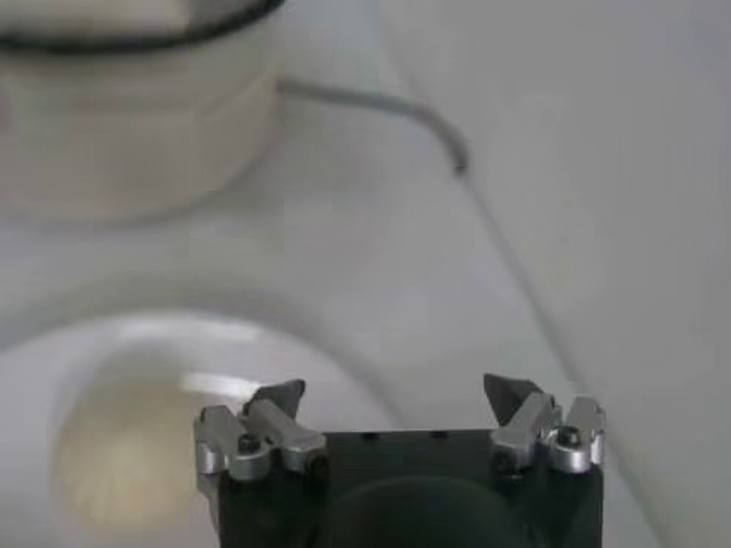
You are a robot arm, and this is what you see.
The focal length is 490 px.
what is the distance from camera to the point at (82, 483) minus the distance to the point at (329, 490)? I'd say 13.0 centimeters.
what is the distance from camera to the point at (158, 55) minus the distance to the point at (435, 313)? I'd say -15.1 centimeters.
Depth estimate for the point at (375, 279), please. Depth: 40.1 centimeters.
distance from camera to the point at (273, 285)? That's 37.3 centimeters.
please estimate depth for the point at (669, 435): Depth: 32.6 centimeters.
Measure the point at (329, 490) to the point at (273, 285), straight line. About 24.7 centimeters.
